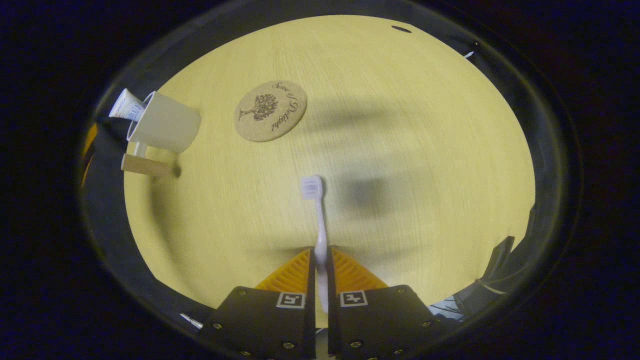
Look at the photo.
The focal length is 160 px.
pixel 435,168 to the desk at 400,125 dist (centimeters): 7
3D distance between the toothbrush at 321,242 and pixel 325,194 (centimeters): 6
distance from pixel 280,232 to the round cork coaster at 270,111 (centimeters): 17
3D dist pixel 224,145 to pixel 289,287 (centimeters): 21
the desk at 400,125 camera range (centimeters): 16
pixel 280,232 depth (from camera) (centimeters): 18
depth to the round cork coaster at 270,111 (centimeters): 18
